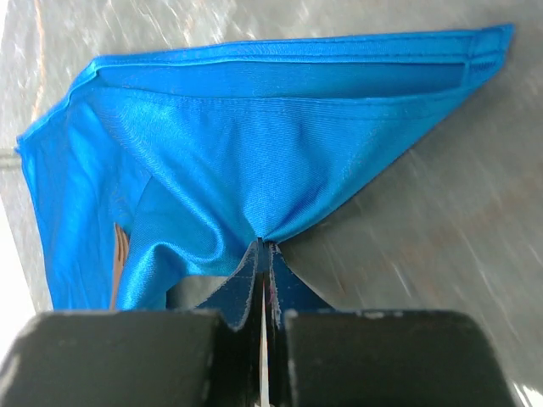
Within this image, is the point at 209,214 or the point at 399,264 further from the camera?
the point at 209,214

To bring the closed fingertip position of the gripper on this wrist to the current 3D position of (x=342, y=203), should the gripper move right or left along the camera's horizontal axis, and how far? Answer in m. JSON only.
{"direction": "right", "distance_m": 0.029}

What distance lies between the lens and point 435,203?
10.5 cm

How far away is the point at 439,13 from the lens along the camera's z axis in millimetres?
97

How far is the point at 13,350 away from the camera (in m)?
0.032

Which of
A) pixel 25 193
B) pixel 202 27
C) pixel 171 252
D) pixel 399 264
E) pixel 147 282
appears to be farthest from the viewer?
pixel 25 193

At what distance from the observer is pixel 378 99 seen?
0.110 metres

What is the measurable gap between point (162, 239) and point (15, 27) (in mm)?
314

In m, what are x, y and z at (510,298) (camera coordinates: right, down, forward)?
(0.070, 0.027, 0.095)

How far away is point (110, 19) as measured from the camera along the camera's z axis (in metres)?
0.217

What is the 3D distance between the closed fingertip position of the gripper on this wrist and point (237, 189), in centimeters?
3.3

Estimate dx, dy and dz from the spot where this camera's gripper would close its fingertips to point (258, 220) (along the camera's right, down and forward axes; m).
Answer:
(-0.003, -0.013, 0.004)

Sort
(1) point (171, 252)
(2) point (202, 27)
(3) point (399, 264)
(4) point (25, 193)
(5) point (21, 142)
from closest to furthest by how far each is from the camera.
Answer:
(3) point (399, 264) < (2) point (202, 27) < (1) point (171, 252) < (5) point (21, 142) < (4) point (25, 193)

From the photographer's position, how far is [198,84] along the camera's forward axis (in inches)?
6.66

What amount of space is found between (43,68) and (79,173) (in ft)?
0.377

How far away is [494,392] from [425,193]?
8.6cm

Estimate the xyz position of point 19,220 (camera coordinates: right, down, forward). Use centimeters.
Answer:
(-34.6, 2.3, 45.2)

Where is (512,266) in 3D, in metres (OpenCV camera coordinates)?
(0.069, 0.018, 0.094)

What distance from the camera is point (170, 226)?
201 millimetres

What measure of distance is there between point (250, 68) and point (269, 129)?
1.16 inches

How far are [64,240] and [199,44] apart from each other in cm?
26.8

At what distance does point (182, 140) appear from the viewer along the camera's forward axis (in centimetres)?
18.0

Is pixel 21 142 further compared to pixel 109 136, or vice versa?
pixel 21 142

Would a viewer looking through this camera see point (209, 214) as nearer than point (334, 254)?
No

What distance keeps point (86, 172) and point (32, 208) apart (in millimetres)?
185

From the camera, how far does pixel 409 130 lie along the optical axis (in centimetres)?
10.7

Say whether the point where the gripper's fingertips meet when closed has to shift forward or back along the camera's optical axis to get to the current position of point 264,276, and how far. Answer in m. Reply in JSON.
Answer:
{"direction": "back", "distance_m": 0.044}
